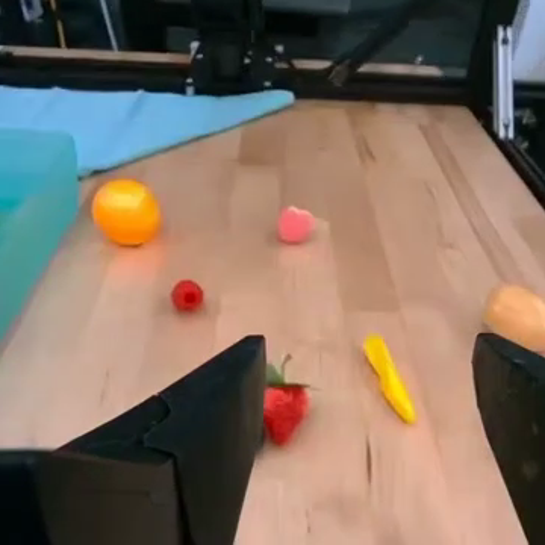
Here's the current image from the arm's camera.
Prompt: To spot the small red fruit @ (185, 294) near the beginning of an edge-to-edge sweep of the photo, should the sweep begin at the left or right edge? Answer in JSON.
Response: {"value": "left"}

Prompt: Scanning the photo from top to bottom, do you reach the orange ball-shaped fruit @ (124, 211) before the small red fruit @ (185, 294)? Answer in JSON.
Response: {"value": "yes"}

